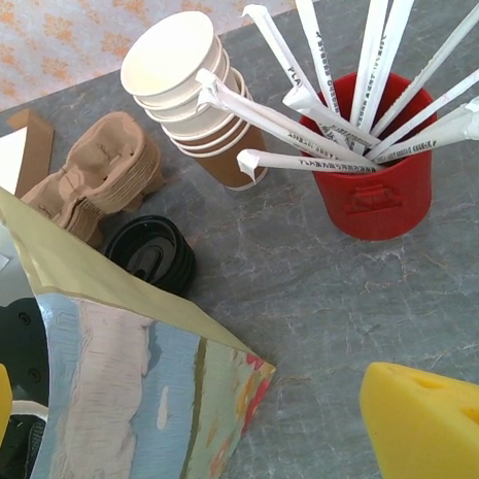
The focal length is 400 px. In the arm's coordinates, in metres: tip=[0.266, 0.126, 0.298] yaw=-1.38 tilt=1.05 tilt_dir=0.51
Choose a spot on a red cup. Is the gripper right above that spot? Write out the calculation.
Red cup: pixel (375, 206)
Going straight down, the gripper lands at: (361, 434)
Gap right in the picture ≈ 0.050 m
Gap up in the picture ≈ 0.150 m
Picture right, in the arm's axes = (cos(yaw), sin(yaw)) = (cos(-1.38), sin(-1.38)) = (0.190, -0.982)
Picture up, in the arm's axes = (-sin(yaw), cos(yaw)) = (0.982, 0.190)
Move = gap right * picture right + gap up * picture up = 0.050 * (0.190, -0.982) + 0.150 * (0.982, 0.190) = (0.157, -0.021) m
Target = tip + move = (0.266, 0.126) + (0.157, -0.021) = (0.423, 0.105) m
Length of the move = sqrt(0.157^2 + (-0.021)^2) = 0.158 m
Lined up (within 0.02 m)? 0.158 >= 0.02, so no
